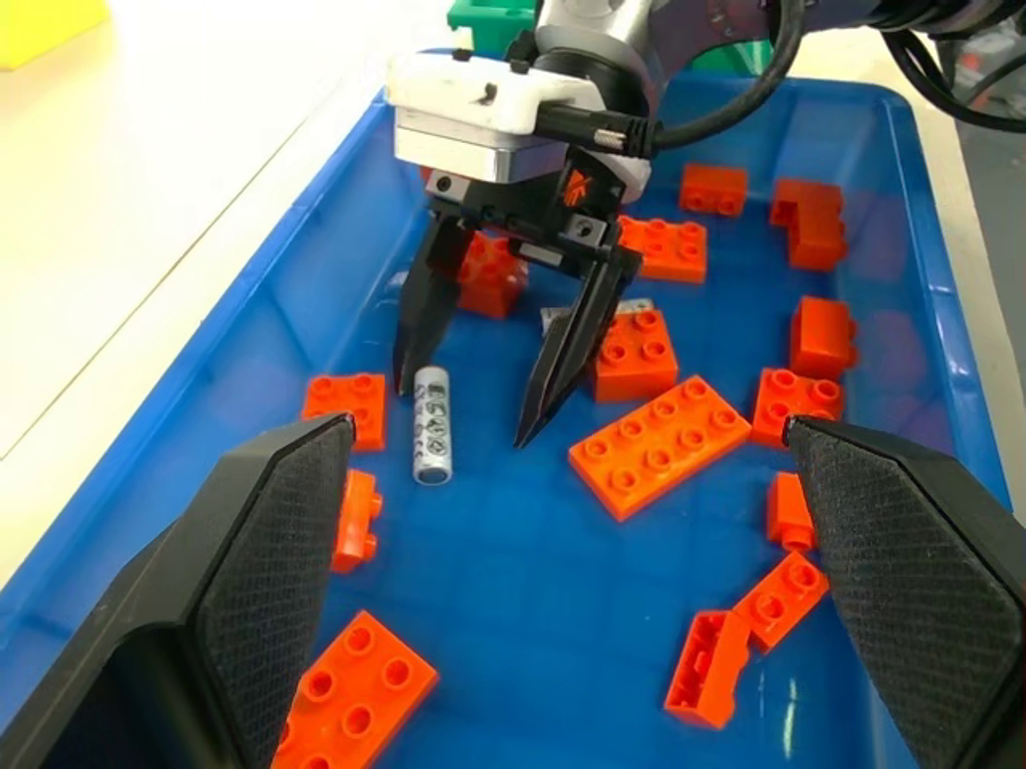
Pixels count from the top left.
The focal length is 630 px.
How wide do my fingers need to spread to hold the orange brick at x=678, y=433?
Approx. 3.0 cm.

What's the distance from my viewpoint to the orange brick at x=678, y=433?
Approx. 22.4 cm.

